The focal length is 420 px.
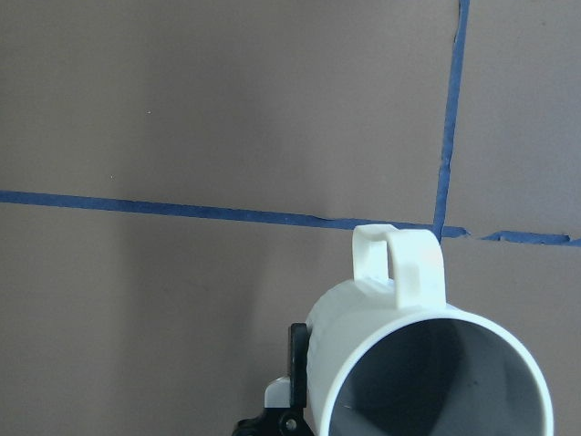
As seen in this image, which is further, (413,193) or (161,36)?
(413,193)

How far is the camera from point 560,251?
36.6 cm

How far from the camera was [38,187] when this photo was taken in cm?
33.7

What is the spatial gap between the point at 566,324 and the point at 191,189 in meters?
0.349

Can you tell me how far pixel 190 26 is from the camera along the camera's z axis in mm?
326

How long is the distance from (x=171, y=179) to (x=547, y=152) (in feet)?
1.024

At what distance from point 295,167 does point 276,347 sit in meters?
0.155

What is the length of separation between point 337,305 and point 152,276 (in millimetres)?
202

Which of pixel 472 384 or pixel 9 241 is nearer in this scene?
pixel 472 384

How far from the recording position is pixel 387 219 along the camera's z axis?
0.355m

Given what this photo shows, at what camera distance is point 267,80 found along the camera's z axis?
33.4 centimetres

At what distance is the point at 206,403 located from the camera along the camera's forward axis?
1.207 ft

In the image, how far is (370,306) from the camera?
0.600 ft

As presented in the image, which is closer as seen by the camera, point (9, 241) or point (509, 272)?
point (9, 241)

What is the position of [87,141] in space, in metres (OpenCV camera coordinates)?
(-0.160, -0.060, 0.334)

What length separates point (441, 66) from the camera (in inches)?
13.36

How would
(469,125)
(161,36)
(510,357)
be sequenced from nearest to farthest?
(510,357) < (161,36) < (469,125)

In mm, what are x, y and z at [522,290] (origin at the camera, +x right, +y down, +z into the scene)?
(202, 63, 369)

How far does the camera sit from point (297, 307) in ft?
1.184

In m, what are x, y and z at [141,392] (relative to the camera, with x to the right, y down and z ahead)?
(-0.128, 0.150, 0.364)

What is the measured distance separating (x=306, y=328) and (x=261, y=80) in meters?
0.208

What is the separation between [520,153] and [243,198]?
0.763ft

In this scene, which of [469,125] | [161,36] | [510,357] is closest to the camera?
[510,357]
